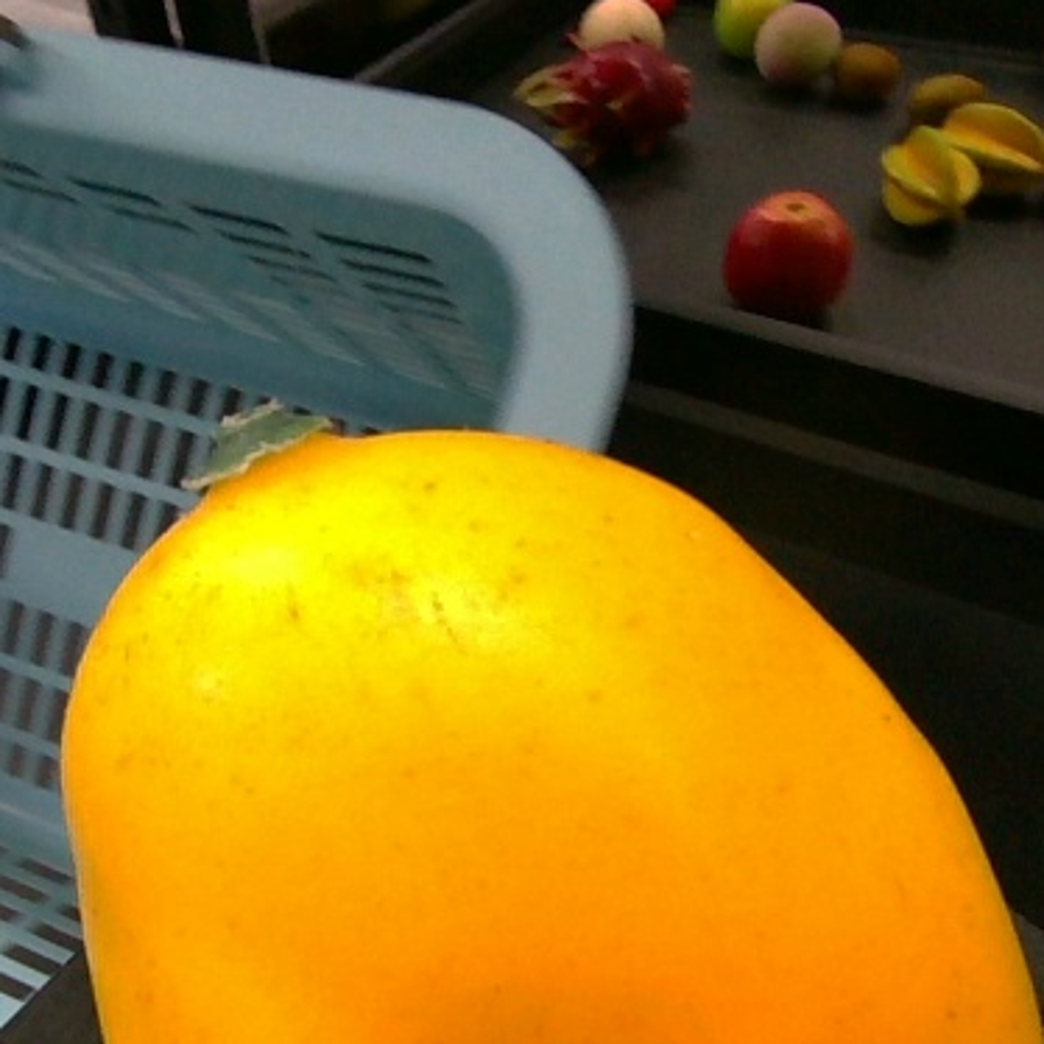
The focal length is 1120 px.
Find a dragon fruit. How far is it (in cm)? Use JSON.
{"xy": [604, 96], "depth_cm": 102.6}
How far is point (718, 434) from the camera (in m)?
0.707
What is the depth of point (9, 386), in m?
0.424
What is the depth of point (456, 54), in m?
1.155
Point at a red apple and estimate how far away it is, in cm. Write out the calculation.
Location: (785, 255)
Opposite edges: (730, 237), (848, 271)
Span in the image = sqrt((848 - 730)^2 + (271 - 237)^2) = 123 px
Actual span: about 9.4 cm
Distance = focal length * actual span / span in the image = 1120 * 9.4 / 123 = 85.6 cm
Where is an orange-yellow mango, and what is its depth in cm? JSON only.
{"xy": [554, 883], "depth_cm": 6.0}
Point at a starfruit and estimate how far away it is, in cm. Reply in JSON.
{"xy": [961, 160], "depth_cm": 94.2}
